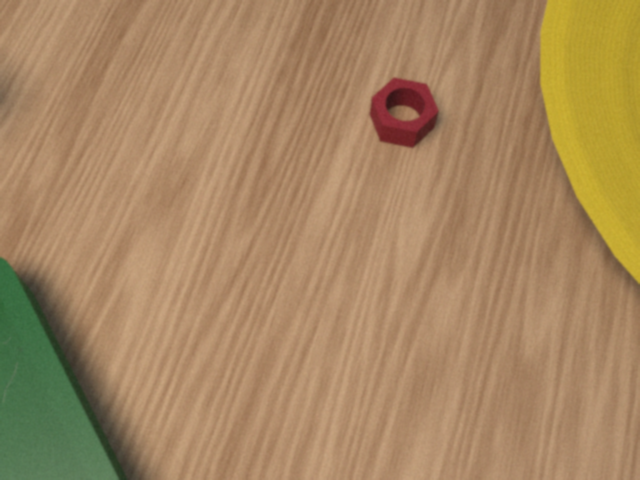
The nut — depth? Use centimetres.
Answer:
26.6
I'd like to know the width of the nut. Use centimetres.
Answer:
2.2
